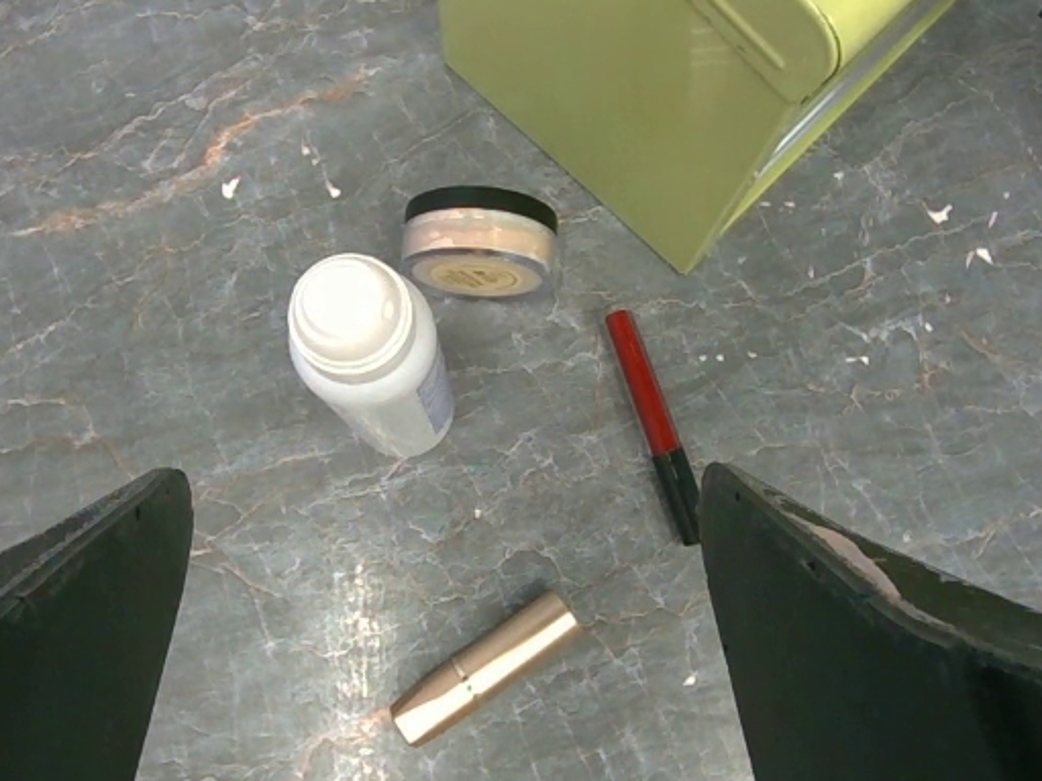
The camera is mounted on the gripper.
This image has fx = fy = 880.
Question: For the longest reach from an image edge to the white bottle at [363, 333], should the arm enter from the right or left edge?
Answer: right

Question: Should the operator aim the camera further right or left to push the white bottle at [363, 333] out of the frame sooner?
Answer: right

